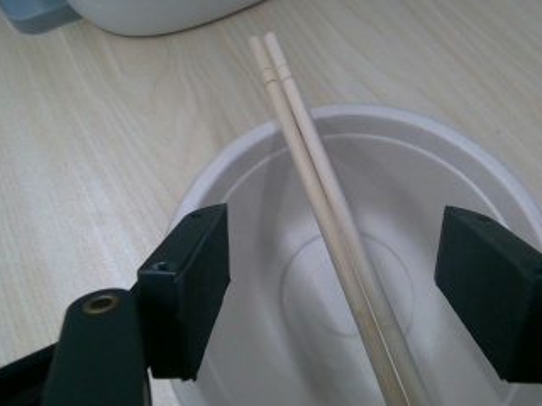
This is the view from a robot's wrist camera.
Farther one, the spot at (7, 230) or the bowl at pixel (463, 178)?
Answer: The spot at (7, 230).
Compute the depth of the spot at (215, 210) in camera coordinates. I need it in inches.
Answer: Around 3.7 in.
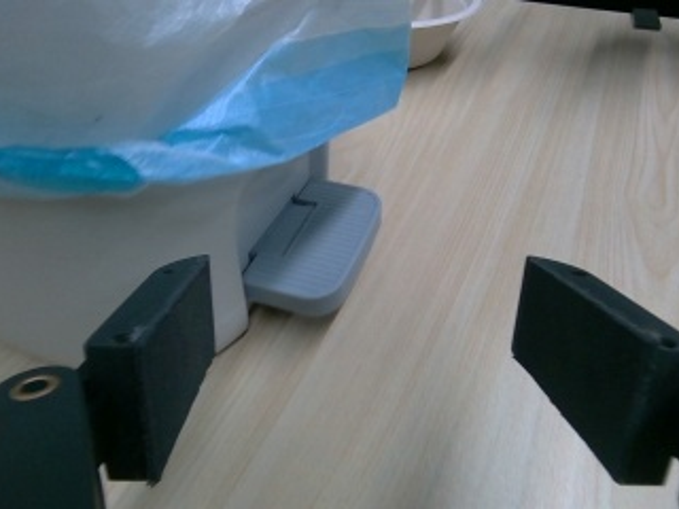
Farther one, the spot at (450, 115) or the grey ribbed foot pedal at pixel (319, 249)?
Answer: The spot at (450, 115).
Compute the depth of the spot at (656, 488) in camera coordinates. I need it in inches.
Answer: Around 5.5 in.
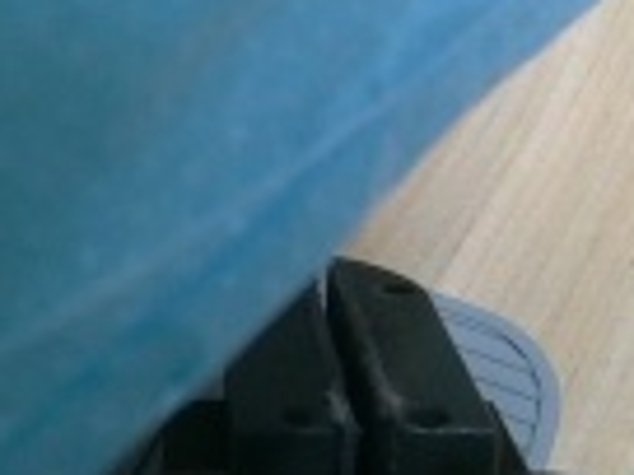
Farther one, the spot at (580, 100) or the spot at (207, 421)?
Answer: The spot at (580, 100).
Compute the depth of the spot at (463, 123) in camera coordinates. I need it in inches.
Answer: Around 6.2 in.
